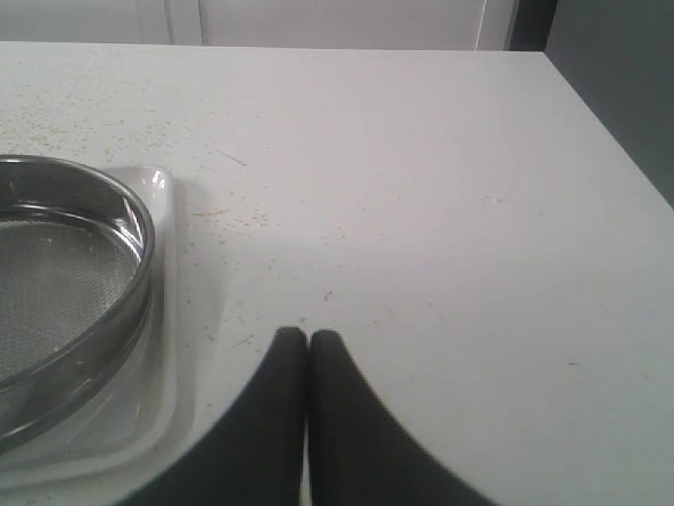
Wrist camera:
distance from fingertips to the tray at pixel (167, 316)? A rough figure will do. Tell me briefly.
Answer:
About 9 inches.
What's the distance between the gripper's fingertips and the sieve? A rough figure will do. Tell me briefly.
Answer:
Distance is 11 inches.
